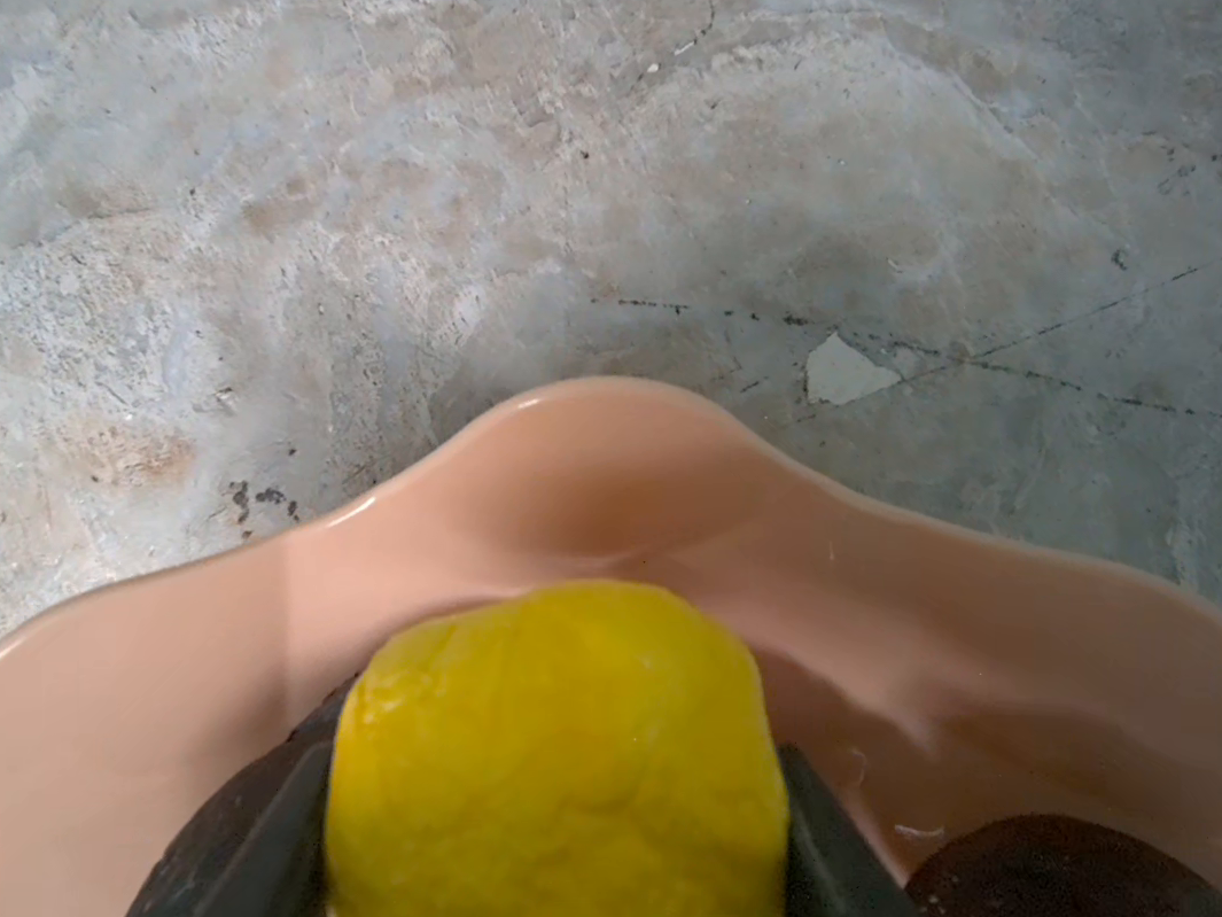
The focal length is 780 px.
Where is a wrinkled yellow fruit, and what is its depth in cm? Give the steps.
Location: (554, 784)
Endpoints: (327, 813), (787, 813)
Size in pixels = 787 - 327 = 460 px
Real size ≈ 4.7 cm
Distance from the camera = focal length × real size / size in pixels = 780 × 4.7 / 460 = 8.0 cm
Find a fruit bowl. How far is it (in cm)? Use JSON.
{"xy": [990, 680], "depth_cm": 13.1}
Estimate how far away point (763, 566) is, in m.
0.139
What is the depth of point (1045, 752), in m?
0.130
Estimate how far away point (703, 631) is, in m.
0.084
